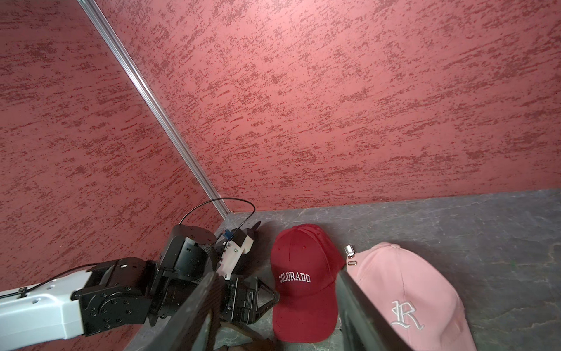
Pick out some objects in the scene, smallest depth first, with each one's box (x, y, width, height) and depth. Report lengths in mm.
pink baseball cap: [347, 242, 129, 109]; 314 mm
red baseball cap: [271, 224, 74, 119]; 445 mm

